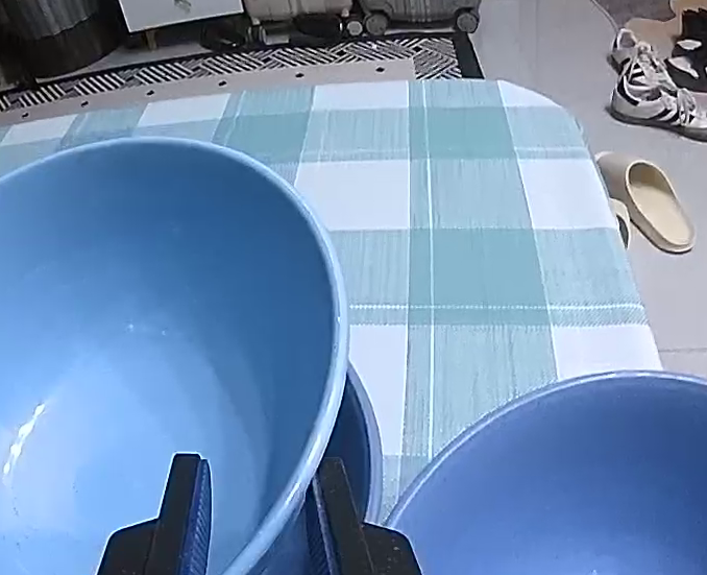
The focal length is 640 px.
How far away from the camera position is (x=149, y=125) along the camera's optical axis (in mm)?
562

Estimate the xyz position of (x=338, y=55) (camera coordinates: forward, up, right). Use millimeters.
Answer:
(1753, 662, -29)

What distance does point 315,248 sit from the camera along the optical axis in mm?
161

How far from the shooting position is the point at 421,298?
1.232 ft

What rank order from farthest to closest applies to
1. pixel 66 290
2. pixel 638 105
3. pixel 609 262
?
pixel 638 105 → pixel 609 262 → pixel 66 290

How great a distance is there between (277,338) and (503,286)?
224mm

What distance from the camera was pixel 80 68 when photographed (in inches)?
76.23

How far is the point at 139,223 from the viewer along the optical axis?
0.21 meters

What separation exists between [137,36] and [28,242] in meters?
2.05

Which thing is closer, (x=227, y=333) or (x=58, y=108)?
(x=227, y=333)

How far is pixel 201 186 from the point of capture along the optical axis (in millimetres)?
195

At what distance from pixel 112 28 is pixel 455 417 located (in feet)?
6.91

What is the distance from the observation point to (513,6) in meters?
1.96

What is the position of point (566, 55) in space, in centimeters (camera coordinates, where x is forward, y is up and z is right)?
(167.9, 65.6, 62.5)

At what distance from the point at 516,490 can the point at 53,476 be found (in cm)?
15.8

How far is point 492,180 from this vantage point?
17.81 inches

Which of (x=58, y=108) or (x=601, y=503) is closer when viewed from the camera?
(x=601, y=503)

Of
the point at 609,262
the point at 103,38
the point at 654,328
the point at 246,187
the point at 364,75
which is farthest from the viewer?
the point at 103,38

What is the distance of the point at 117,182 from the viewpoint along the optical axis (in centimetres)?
20.4

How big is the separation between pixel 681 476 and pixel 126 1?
6.684ft

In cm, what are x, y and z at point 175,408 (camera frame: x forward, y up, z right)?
(20.1, -4.0, -5.8)

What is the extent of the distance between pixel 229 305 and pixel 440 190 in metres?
0.28

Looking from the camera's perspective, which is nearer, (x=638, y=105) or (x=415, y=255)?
(x=415, y=255)
